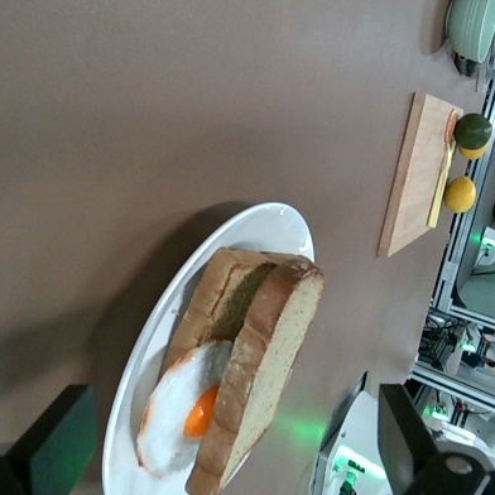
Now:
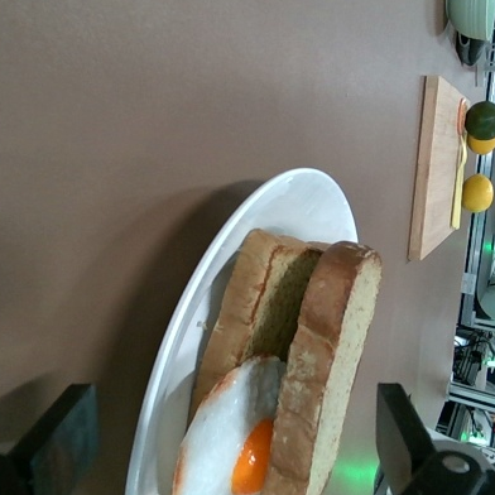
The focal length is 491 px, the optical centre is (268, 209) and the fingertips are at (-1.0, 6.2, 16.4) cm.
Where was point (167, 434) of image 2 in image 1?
[142, 388]
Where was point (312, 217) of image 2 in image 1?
[274, 235]
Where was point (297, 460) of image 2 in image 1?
[231, 418]
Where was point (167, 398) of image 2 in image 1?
[144, 363]
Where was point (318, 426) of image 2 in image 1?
[249, 396]
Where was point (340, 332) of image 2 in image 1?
[273, 332]
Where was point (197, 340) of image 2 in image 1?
[171, 322]
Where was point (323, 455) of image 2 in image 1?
[256, 416]
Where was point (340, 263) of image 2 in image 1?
[281, 281]
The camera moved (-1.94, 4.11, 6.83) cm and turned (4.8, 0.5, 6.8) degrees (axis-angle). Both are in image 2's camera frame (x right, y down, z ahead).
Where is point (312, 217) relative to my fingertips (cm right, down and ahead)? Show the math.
Same point in image 1: (274, 235)
Lens distortion: small
Corrected for the turn = (274, 235) rotated by (-4.8, -0.5, -6.8) degrees = (275, 276)
Disparity in y = 276 - 217 = 59 px
Pixels from centre = 276 - 209 = 67 px
Depth = (focal length · move down - pixels from centre · move ahead) / disparity = (491 · 4.11 - 67 · 6.83) / 59 = (2018.01 - 457.61) / 59 = 1560.4 / 59 = 26.4 cm
Right of the camera = (x - centre x) · depth / focal length = (312 - 268) · 26.4 / 491 = 2.4 cm
Down from the camera = (y - centre y) · depth / focal length = (217 - 209) · 26.4 / 491 = 0.4 cm
From the fingertips = (right, down, depth) - fingertips = (2.4, 0.4, 26.4) - (-1.0, 6.2, 16.4) = (3.4, -5.8, 10.0) cm
If I closed now, would that point be between the fingertips? no
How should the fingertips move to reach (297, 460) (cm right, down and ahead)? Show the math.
Same point in image 1: (231, 418)
Lens distortion: small
Corrected for the turn = (231, 418) rotated by (-4.8, -0.5, -6.8) degrees = (254, 472)
Disparity in x = 254 - 297 = -43 px
Pixels from centre = 254 - 268 = -14 px
Depth = (focal length · move right - pixels from centre · move ahead) / disparity = (491 · (-1.94) - (-14) · 6.83) / (-43) = (-952.54 - (-95.62)) / (-43) = -856.92 / (-43) = 19.9 cm
Right of the camera = (x - centre x) · depth / focal length = (297 - 268) · 19.9 / 491 = 1.2 cm
Down from the camera = (y - centre y) · depth / focal length = (460 - 209) · 19.9 / 491 = 10.2 cm
From the fingertips = (right, down, depth) - fingertips = (1.2, 10.2, 19.9) - (-1.0, 6.2, 16.4) = (2.2, 4.0, 3.5) cm
If I closed now, would that point be between the fingertips? no
